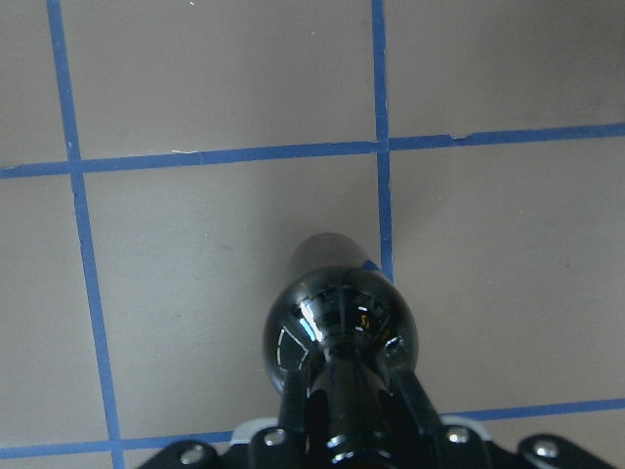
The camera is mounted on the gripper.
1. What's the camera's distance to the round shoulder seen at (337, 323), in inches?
About 7 in.
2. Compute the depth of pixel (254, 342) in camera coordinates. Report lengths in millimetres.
About 381 mm.
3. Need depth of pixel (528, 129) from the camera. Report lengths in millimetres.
About 359 mm.
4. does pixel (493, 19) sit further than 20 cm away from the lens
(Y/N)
Y.
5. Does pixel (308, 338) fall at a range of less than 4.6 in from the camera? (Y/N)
N.
